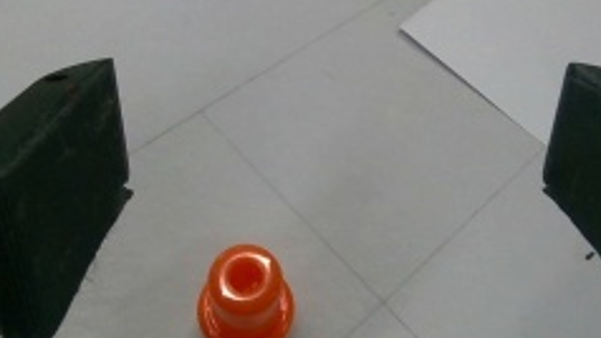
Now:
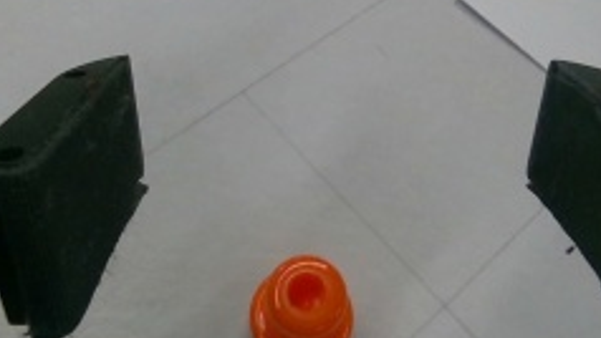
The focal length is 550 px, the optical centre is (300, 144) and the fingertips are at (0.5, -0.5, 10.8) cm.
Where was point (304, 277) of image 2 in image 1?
[242, 260]
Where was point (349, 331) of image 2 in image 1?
[290, 320]
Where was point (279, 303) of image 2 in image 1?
[220, 289]
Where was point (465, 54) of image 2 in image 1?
[406, 78]
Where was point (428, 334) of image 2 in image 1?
[366, 328]
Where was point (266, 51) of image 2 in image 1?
[223, 75]
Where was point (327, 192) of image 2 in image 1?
[276, 201]
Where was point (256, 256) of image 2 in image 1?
[206, 258]
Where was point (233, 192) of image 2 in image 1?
[188, 201]
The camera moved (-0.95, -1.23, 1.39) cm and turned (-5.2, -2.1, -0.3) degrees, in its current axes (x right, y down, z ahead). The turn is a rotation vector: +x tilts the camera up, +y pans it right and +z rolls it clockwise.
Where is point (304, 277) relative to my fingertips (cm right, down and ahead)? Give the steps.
Match in image 1: (242, 260)
Lens distortion: small
Corrected for the turn = (242, 260) rotated by (5.2, 2.1, 0.3) degrees = (263, 208)
Shift in y = 208 - 277 = -69 px
Pixels from centre = 208 - 144 = 64 px
Depth = (focal length × move down - pixels from centre × move ahead) / shift = (550 × (-1.23) - 64 × 1.39) / (-69) = (-676.5 - 88.96) / (-69) = -765.46 / (-69) = 11.1 cm
Right of the camera = (x - centre x) × depth / focal length = (304 - 300) × 11.1 / 550 = 0.1 cm
Down from the camera = (y - centre y) × depth / focal length = (277 - 144) × 11.1 / 550 = 2.7 cm
Offset = (right, down, depth) - fingertips = (0.1, 2.7, 11.1) - (0.5, -0.5, 10.8) = (-0.4, 3.2, 0.3) cm
Would the fingertips close on that exact spot? no
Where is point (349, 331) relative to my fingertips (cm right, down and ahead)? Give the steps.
Match in image 1: (290, 320)
Lens distortion: small
Corrected for the turn = (290, 320) rotated by (5.2, 2.1, 0.3) degrees = (309, 266)
Shift in y = 266 - 331 = -65 px
Pixels from centre = 266 - 144 = 122 px
Depth = (focal length × move down - pixels from centre × move ahead) / shift = (550 × (-1.23) - 122 × 1.39) / (-65) = (-676.5 - 169.58) / (-65) = -846.08 / (-65) = 13.0 cm
Right of the camera = (x - centre x) × depth / focal length = (349 - 300) × 13.0 / 550 = 1.2 cm
Down from the camera = (y - centre y) × depth / focal length = (331 - 144) × 13.0 / 550 = 4.4 cm
Offset = (right, down, depth) - fingertips = (1.2, 4.4, 13.0) - (0.5, -0.5, 10.8) = (0.7, 4.9, 2.2) cm
Would the fingertips close on that exact spot? no
